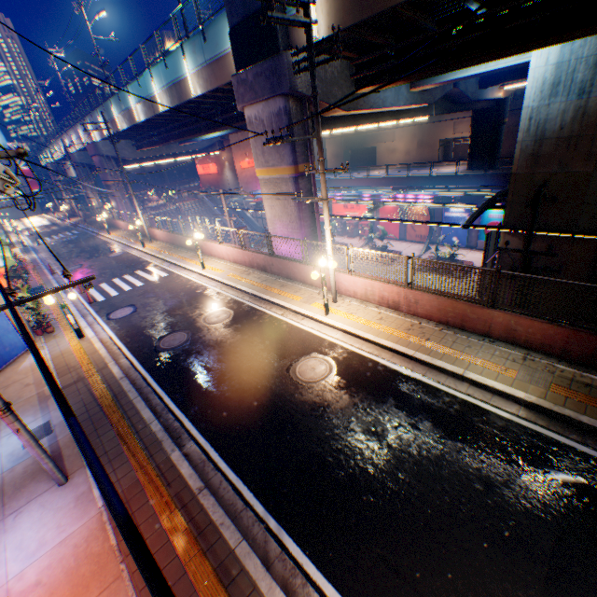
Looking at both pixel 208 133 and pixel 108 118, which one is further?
pixel 108 118

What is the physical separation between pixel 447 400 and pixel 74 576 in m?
8.33

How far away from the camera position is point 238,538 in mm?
5332

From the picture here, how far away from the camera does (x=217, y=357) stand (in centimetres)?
1053

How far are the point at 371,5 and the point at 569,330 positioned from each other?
1141 centimetres

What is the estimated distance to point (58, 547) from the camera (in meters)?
5.63

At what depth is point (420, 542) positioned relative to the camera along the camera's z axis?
509cm

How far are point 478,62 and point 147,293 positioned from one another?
735 inches

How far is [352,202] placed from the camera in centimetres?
2559

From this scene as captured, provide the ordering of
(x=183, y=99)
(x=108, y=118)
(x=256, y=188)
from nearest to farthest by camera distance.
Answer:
(x=183, y=99) < (x=108, y=118) < (x=256, y=188)

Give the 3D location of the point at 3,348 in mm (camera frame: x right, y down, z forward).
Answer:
(-11289, 1908, 11414)

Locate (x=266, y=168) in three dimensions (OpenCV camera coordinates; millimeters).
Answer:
(-1644, -6648, 15250)

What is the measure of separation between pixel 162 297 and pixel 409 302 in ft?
41.0

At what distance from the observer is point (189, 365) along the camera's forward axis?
10383 mm

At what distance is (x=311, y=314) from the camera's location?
11812mm

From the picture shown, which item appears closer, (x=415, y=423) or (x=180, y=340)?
(x=415, y=423)

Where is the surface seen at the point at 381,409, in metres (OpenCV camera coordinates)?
(2.11, 2.82, 7.62)

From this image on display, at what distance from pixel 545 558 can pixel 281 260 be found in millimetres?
12780

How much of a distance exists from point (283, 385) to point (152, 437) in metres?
3.62

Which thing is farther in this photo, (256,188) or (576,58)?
(256,188)

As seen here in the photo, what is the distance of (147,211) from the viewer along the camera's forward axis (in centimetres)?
4191

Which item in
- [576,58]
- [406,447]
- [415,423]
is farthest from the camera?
[576,58]

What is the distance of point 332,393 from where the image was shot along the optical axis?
27.3ft
